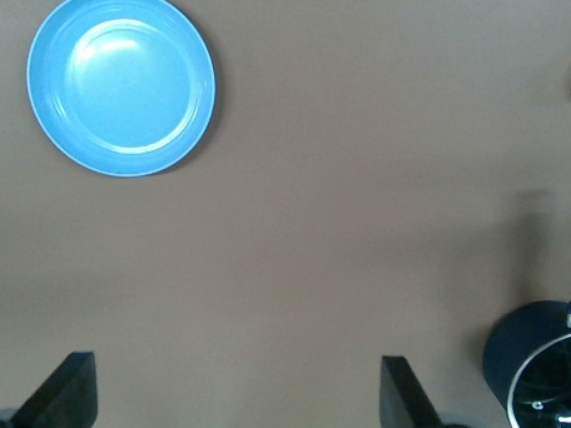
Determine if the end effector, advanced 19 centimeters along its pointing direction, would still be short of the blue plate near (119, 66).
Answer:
yes
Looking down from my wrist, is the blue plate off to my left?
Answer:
yes
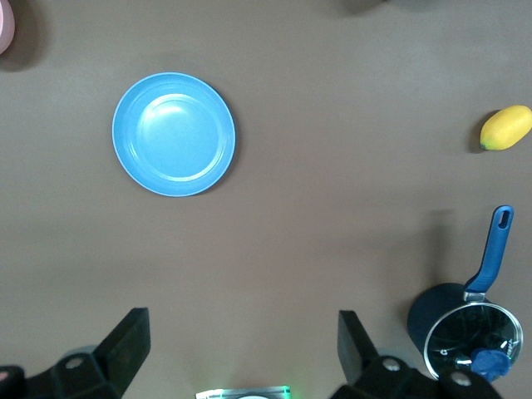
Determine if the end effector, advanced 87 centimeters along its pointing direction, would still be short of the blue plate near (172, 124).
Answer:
no
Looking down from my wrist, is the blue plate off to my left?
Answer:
yes
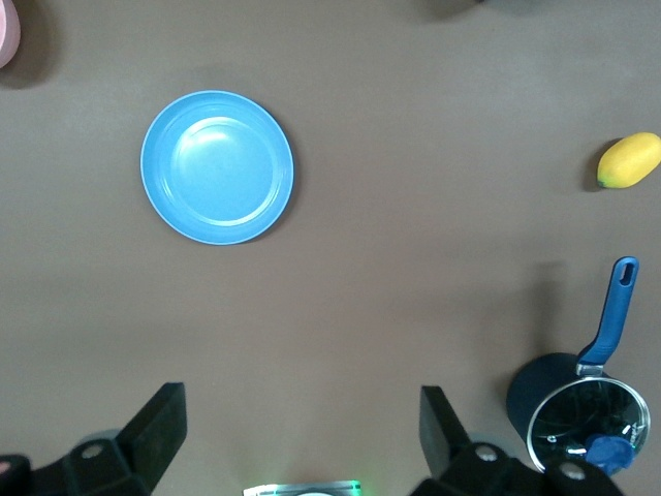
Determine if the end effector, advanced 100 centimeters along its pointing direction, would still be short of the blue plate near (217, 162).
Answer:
no
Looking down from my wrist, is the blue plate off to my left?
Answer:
yes
